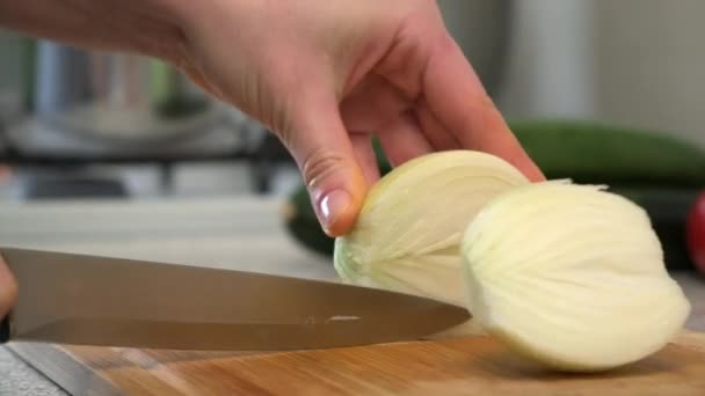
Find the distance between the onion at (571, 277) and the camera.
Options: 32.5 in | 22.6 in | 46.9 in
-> 22.6 in
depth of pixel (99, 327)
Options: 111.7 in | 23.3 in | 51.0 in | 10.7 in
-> 23.3 in
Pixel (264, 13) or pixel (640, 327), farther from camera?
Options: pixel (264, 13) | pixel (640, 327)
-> pixel (264, 13)
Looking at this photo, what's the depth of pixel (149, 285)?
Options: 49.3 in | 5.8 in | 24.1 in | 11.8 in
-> 24.1 in
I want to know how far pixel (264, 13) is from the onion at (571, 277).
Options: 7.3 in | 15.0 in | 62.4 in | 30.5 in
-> 7.3 in
